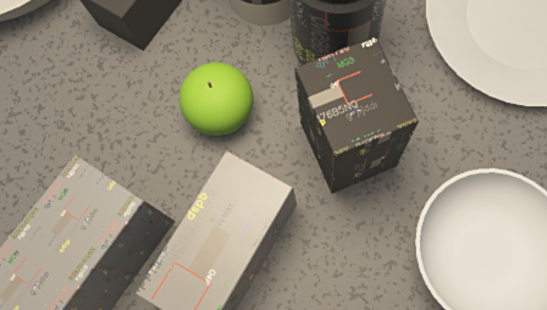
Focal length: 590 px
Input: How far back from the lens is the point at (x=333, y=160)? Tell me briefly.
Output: Roughly 401 mm.
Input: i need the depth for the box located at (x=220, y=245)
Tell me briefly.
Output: Estimated at 434 mm.
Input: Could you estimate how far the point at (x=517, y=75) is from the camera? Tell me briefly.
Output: The point at (x=517, y=75) sits about 518 mm away.
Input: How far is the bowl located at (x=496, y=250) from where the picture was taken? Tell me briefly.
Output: 484 mm or so.
